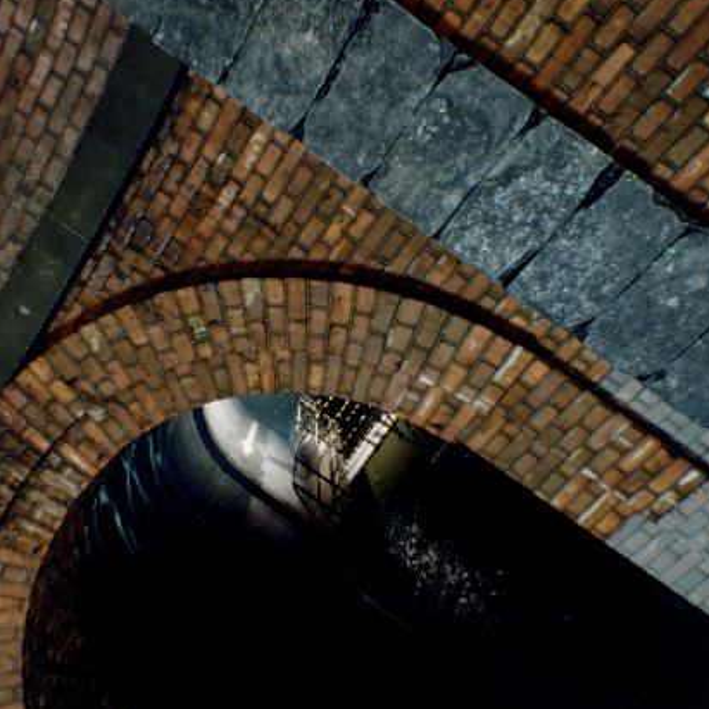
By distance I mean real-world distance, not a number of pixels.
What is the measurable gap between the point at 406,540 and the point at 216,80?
8603 millimetres

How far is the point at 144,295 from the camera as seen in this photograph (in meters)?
2.89

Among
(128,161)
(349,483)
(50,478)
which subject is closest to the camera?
(128,161)

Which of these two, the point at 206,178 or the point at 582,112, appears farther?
the point at 206,178

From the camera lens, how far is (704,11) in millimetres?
2129

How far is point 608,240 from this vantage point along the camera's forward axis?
2406 millimetres

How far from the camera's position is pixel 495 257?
8.21 ft

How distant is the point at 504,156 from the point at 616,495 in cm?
181

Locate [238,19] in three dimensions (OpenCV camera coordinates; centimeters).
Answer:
(-49, -141, 220)

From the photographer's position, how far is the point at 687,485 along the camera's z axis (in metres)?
2.93

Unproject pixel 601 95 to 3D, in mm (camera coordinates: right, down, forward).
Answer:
(1008, -1078, 2328)

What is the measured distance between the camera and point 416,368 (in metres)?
2.81

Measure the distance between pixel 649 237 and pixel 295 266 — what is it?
157 cm

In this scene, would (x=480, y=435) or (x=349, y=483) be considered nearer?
(x=480, y=435)

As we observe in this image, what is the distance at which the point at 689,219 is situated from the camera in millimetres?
2356

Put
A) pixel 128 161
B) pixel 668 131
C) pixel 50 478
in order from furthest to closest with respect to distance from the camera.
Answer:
1. pixel 50 478
2. pixel 128 161
3. pixel 668 131

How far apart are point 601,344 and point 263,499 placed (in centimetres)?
943

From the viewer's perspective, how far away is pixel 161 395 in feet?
10.0

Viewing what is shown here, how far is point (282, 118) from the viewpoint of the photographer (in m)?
2.35

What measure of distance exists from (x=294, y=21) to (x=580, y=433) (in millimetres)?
2324

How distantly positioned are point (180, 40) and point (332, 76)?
2.28 ft

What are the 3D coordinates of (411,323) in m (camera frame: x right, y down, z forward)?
(0.26, -0.16, 2.71)

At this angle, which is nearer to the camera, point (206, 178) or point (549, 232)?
point (549, 232)
